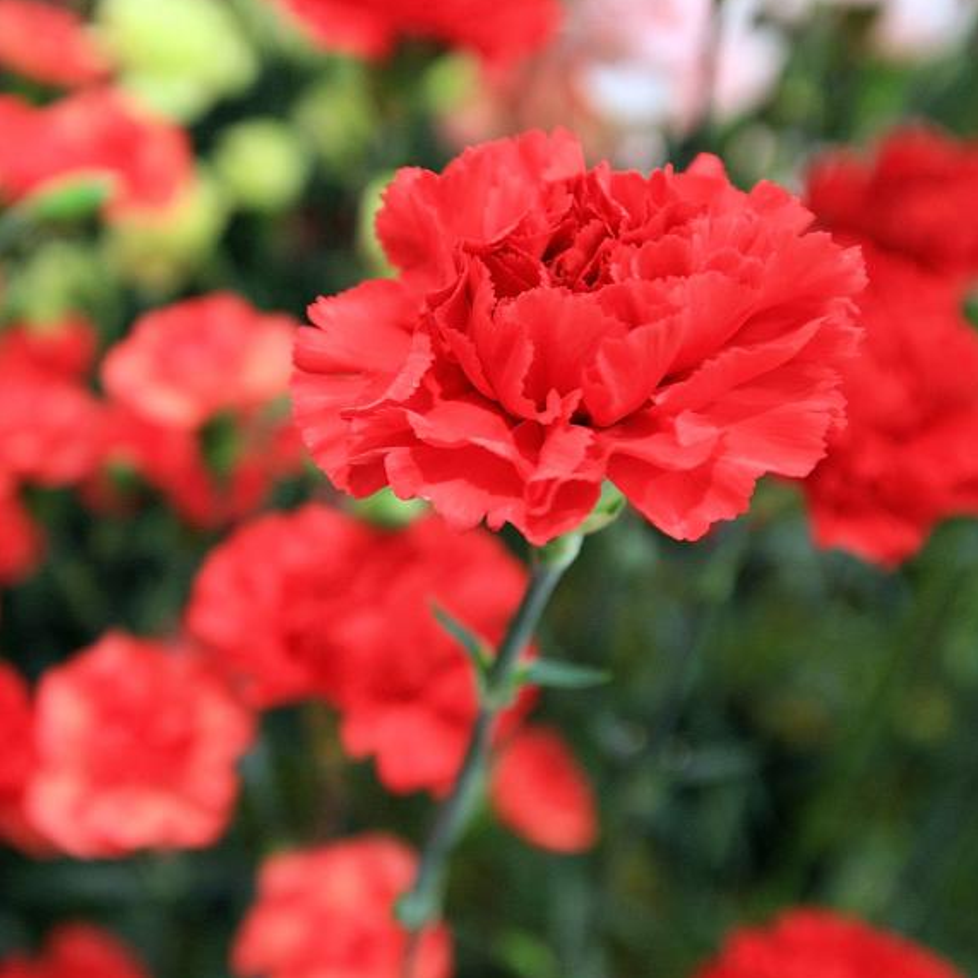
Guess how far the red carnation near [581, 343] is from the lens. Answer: About 0.205 m
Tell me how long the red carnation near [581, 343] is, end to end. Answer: About 0.068 m
